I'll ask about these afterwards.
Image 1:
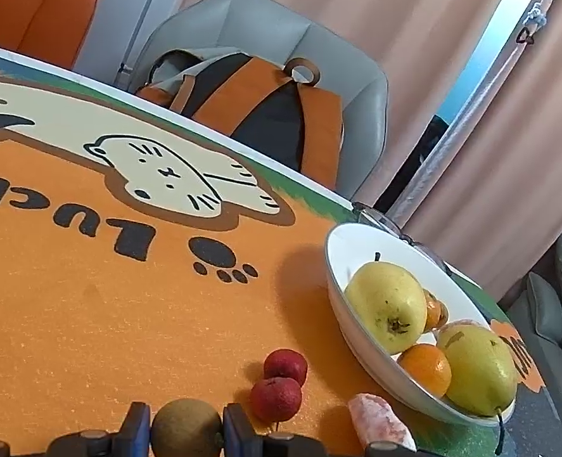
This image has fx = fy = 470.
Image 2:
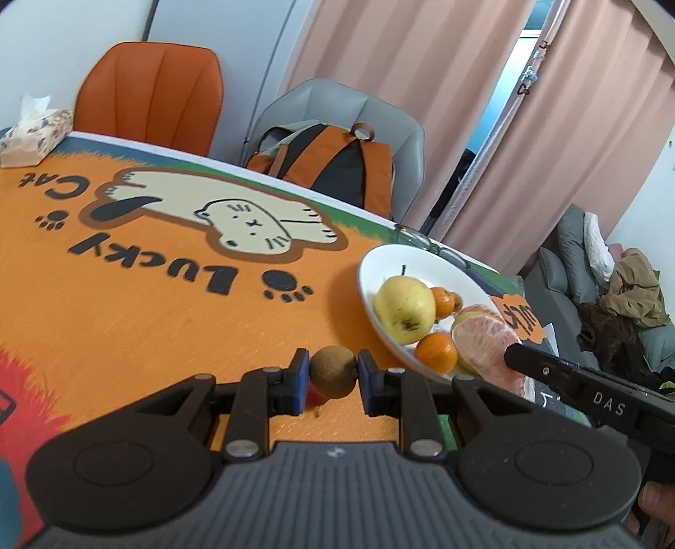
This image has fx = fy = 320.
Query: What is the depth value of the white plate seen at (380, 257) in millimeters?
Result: 353 mm
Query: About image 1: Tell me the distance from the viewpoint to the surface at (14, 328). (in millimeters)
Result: 193 mm
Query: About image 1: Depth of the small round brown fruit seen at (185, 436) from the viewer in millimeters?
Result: 124 mm
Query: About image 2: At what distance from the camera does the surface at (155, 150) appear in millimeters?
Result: 431 mm
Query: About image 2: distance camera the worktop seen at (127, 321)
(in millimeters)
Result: 212 mm
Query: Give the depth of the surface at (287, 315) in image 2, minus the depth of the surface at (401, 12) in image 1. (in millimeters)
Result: -1161 mm
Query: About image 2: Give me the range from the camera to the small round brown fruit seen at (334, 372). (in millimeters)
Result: 136 mm
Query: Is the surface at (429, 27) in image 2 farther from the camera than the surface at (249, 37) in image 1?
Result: yes
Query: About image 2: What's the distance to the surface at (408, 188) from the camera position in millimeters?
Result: 769 mm
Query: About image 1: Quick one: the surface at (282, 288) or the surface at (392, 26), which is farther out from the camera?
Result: the surface at (392, 26)
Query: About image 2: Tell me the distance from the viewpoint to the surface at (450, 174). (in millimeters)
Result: 1549 mm
